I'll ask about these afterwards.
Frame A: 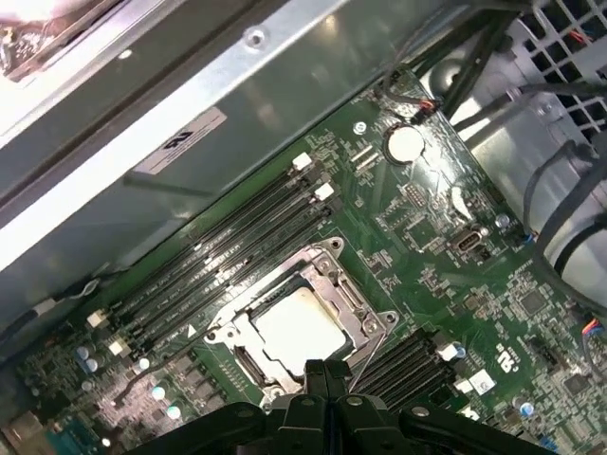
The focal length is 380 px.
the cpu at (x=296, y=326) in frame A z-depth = 22.3 centimeters
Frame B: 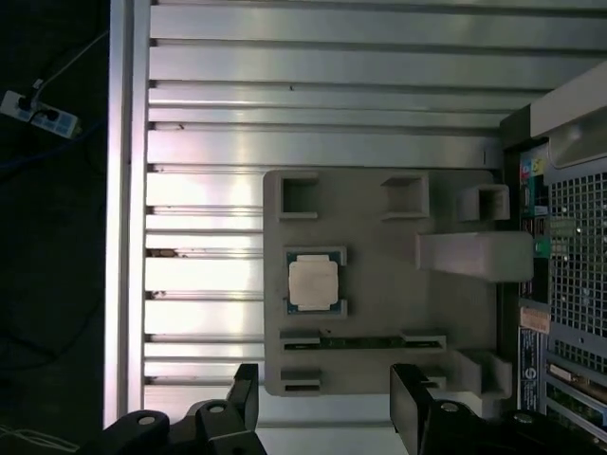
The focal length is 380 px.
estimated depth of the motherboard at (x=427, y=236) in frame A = 22.7 centimeters
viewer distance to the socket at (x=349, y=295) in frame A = 22.4 centimeters
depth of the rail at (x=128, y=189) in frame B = 34.9 centimeters
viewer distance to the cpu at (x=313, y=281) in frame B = 32.8 centimeters
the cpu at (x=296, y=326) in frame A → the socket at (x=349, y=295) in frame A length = 3.6 centimeters
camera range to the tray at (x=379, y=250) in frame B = 34.5 centimeters
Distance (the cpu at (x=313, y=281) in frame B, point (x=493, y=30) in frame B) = 29.3 centimeters
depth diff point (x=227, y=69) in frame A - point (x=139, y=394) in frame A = -16.2 centimeters
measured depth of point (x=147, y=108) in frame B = 34.9 centimeters
